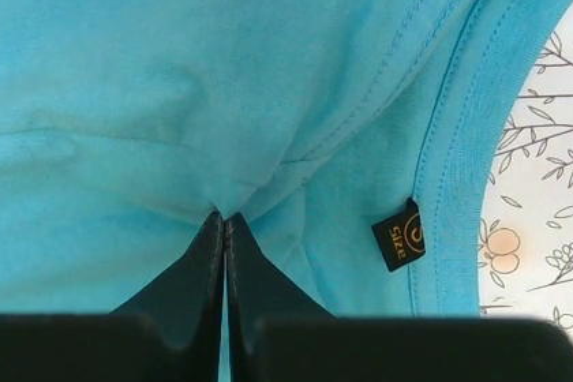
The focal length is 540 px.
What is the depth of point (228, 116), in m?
0.148
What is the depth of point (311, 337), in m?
0.033
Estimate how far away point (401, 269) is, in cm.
17.5
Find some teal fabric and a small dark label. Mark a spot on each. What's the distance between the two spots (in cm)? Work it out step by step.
Teal fabric: at (30, 98), depth ≈ 15.5 cm
Small dark label: at (400, 232), depth ≈ 16.4 cm
Difference in the image plane ≈ 11.7 cm
Depth difference = 16.4 - 15.5 = 0.9 cm
Distance = sqrt(difference in the image plane^2 + depth difference^2) = sqrt(11.7^2 + 0.9^2) = 11.7 cm
